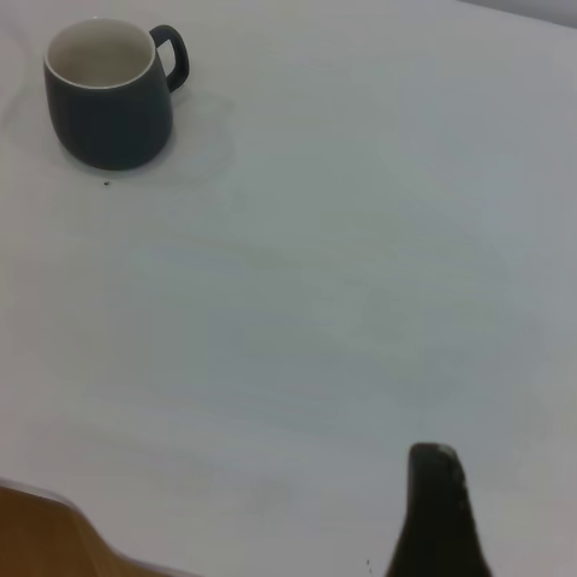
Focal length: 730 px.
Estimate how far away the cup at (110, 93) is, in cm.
54.0
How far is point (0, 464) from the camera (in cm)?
46.6
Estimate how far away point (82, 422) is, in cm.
48.4
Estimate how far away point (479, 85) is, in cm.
67.4
